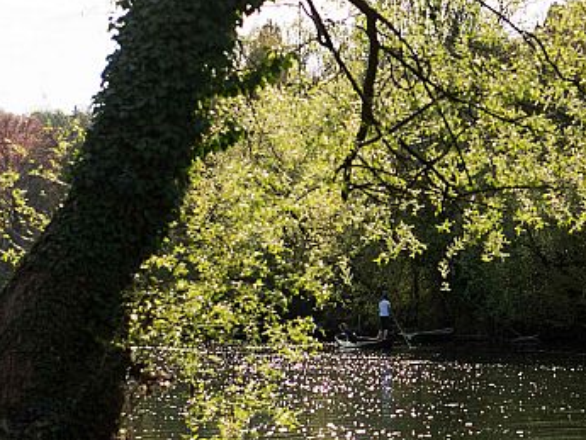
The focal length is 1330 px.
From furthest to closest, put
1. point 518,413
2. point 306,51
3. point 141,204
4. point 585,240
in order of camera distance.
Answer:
point 585,240 > point 518,413 > point 306,51 > point 141,204

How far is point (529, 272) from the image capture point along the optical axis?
3582 centimetres

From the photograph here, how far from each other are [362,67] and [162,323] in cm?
563

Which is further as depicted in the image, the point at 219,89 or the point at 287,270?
the point at 287,270

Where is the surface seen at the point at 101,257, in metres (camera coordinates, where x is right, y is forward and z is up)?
(-1.34, 9.23, -0.26)

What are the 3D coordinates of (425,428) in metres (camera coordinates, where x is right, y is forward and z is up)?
(1.73, 17.72, -2.74)

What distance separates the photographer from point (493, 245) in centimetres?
1332

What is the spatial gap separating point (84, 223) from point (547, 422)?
10385mm

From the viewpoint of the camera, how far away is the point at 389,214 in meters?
14.0

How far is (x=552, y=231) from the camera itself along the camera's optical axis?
34.3 metres

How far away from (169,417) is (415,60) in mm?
8588

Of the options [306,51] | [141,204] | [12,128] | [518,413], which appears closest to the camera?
[141,204]

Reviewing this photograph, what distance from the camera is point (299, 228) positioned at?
13.2m

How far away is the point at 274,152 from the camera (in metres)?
13.1

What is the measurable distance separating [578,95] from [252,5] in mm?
4400

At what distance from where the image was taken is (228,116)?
1045cm

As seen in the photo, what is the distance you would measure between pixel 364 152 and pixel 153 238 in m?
3.68

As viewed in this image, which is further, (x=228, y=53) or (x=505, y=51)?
(x=505, y=51)

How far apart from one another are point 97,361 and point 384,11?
5.55 meters

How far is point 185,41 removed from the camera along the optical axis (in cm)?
936

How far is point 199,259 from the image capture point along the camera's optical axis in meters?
10.7

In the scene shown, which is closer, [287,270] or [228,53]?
[228,53]

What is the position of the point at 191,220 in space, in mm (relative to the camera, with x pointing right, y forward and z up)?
(-826, 10760, 0)
